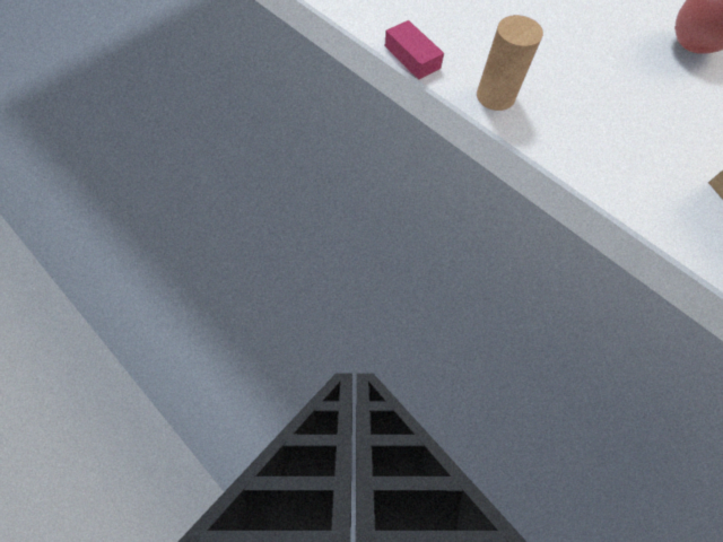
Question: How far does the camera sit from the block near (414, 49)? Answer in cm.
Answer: Approximately 29.2cm

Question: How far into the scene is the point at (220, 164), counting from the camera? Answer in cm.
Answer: Approximately 105.5cm

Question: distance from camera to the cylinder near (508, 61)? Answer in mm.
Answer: Approximately 256mm

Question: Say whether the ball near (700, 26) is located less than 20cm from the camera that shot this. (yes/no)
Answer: No

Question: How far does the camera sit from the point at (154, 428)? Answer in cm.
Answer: Approximately 69.6cm

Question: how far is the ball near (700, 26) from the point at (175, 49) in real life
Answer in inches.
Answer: Approximately 48.9in

